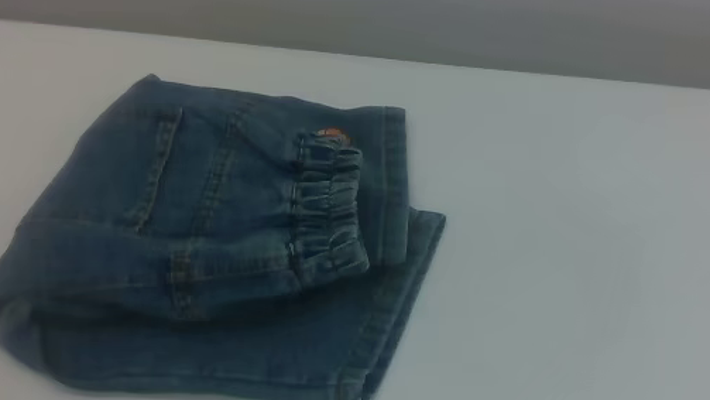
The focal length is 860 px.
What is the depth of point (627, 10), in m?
0.746
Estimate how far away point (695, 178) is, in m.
0.653
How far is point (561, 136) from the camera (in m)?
0.690
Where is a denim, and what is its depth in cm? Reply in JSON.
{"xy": [226, 240], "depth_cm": 54.4}
